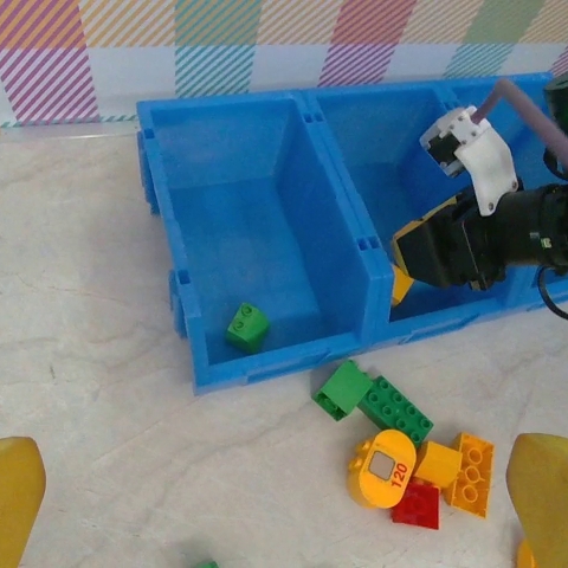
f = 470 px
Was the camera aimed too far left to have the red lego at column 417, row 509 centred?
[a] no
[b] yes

[b]

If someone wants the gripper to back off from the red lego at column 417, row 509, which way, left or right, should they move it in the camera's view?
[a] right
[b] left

[b]

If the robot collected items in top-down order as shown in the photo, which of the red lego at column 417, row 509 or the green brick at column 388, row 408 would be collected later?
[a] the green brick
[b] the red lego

[b]

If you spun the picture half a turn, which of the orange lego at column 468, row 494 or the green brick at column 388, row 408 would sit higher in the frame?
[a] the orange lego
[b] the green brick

[a]

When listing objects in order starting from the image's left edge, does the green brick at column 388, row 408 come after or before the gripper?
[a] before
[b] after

[b]

